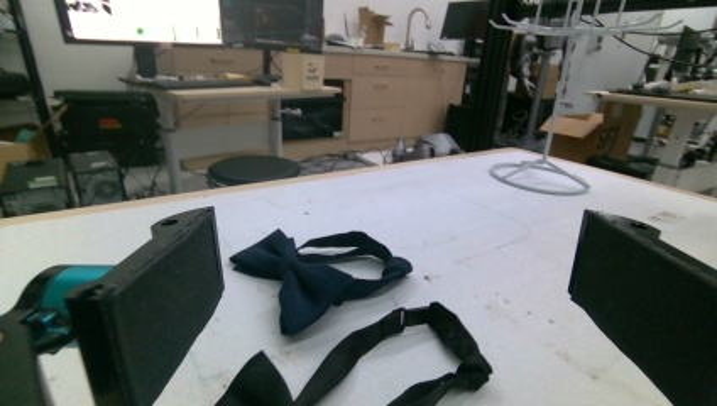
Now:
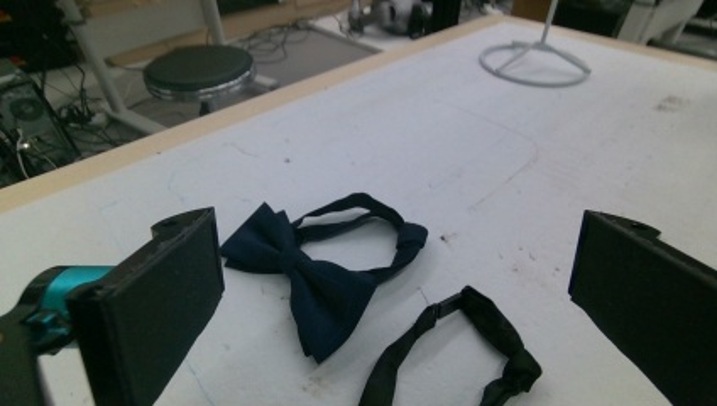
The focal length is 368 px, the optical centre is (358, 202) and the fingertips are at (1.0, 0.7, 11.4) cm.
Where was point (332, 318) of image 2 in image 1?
[310, 304]
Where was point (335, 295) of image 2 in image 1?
[317, 285]
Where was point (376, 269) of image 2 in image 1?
[358, 279]
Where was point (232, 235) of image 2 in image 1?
[245, 249]
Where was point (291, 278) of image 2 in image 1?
[284, 278]
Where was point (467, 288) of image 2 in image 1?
[435, 303]
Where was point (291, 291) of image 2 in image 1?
[281, 287]
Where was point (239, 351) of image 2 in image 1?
[226, 323]
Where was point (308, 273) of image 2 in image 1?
[299, 270]
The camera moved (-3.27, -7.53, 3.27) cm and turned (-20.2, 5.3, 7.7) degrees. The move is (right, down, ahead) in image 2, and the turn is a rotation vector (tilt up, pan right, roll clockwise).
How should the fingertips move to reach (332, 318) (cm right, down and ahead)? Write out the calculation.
Same point in image 1: (310, 304)
Lens distortion: small
Corrected for the turn = (310, 304) rotated by (20.2, -5.3, -7.7) degrees = (282, 180)
Parallax in y = 180 - 318 = -138 px
Pixels from centre = 180 - 202 = -22 px
Depth = (focal length * move down - pixels from centre * move ahead) / parallax = (368 * (-7.53) - (-22) * 3.27) / (-138) = (-2771.04 - (-71.94)) / (-138) = -2699.1 / (-138) = 19.6 cm
Right of the camera = (x - centre x) * depth / focal length = (332 - 358) * 19.6 / 368 = -1.4 cm
Down from the camera = (y - centre y) * depth / focal length = (318 - 202) * 19.6 / 368 = 6.2 cm
Offset = (right, down, depth) - fingertips = (-1.4, 6.2, 19.6) - (1.0, 0.7, 11.4) = (-2.4, 5.5, 8.2) cm
Between the fingers? no
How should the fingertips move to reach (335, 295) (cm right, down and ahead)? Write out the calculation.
Same point in image 1: (317, 285)
Lens distortion: small
Corrected for the turn = (317, 285) rotated by (20.2, -5.3, -7.7) degrees = (286, 161)
Parallax in y = 161 - 295 = -134 px
Pixels from centre = 161 - 202 = -41 px
Depth = (focal length * move down - pixels from centre * move ahead) / parallax = (368 * (-7.53) - (-41) * 3.27) / (-134) = (-2771.04 - (-134.07)) / (-134) = -2636.97 / (-134) = 19.7 cm
Right of the camera = (x - centre x) * depth / focal length = (335 - 358) * 19.7 / 368 = -1.2 cm
Down from the camera = (y - centre y) * depth / focal length = (295 - 202) * 19.7 / 368 = 5.0 cm
Offset = (right, down, depth) - fingertips = (-1.2, 5.0, 19.7) - (1.0, 0.7, 11.4) = (-2.2, 4.3, 8.3) cm
Between the fingers? no
